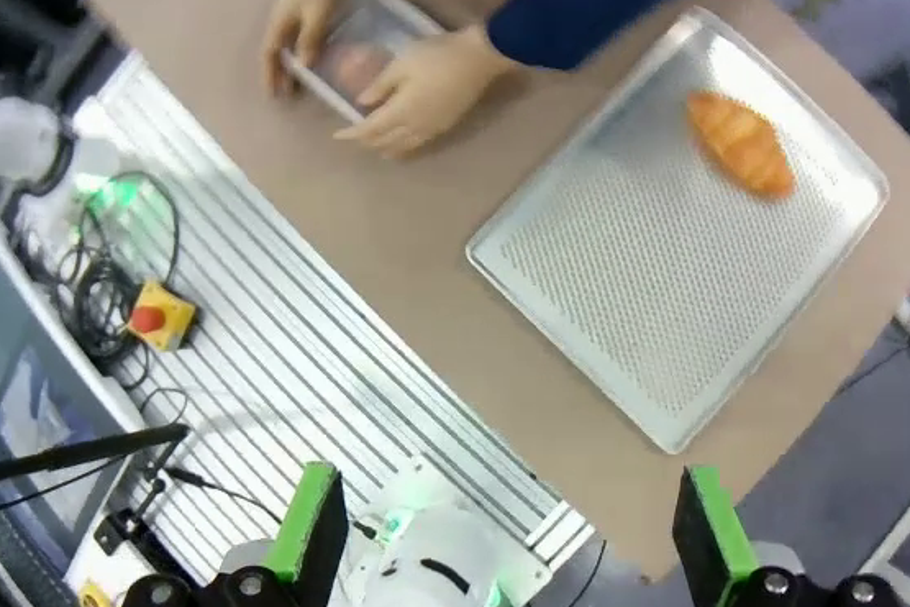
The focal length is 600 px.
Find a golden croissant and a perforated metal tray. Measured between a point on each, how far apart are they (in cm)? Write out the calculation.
Golden croissant: pixel (743, 145), depth ≈ 57.2 cm
Perforated metal tray: pixel (641, 281), depth ≈ 61.5 cm
Offset in the image plane ≈ 17.4 cm
Depth offset = 61.5 - 57.2 = 4.3 cm
Straight-line distance = sqrt(offset in the image plane^2 + depth offset^2) = sqrt(17.4^2 + 4.3^2) = 17.9 cm
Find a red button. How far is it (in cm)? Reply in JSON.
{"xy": [158, 319], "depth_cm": 70.5}
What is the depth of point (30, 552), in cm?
70.9
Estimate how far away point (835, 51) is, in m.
1.50
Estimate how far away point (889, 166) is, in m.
0.61
